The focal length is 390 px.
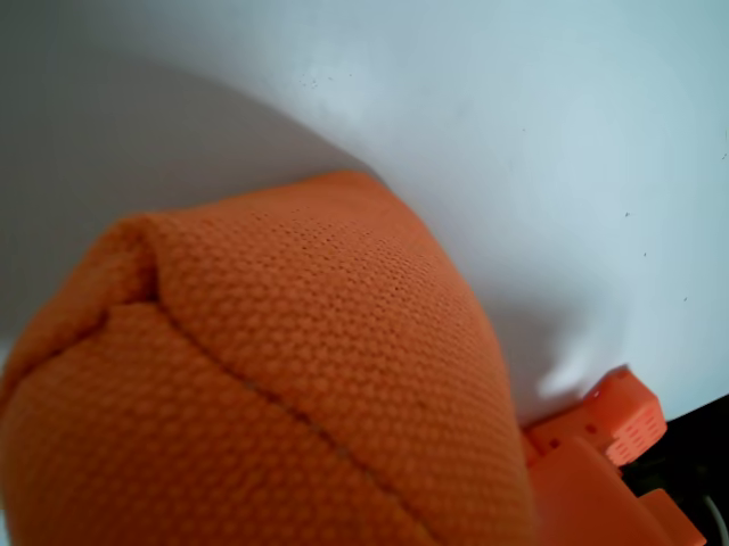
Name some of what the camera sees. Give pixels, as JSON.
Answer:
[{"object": "orange bag", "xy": [262, 398]}]

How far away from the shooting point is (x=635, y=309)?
0.434 ft

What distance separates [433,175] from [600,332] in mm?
97

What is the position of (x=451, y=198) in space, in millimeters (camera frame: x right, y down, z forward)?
(18, -16, 79)

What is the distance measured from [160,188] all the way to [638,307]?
5.68 inches

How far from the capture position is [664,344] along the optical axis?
157 mm

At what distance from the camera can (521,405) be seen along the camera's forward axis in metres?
0.146

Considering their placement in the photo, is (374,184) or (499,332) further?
(499,332)

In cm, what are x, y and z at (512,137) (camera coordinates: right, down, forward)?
(2.8, -2.7, 7.5)

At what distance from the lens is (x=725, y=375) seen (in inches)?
8.24

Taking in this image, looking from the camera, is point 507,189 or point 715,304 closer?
point 507,189

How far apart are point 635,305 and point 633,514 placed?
0.063 metres

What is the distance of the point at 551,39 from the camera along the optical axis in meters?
0.066

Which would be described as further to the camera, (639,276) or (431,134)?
(639,276)

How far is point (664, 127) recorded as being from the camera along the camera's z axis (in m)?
0.087

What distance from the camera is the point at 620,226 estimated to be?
0.337 feet

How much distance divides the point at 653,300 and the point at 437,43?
12.0 centimetres

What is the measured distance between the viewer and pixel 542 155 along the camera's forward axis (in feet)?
0.263
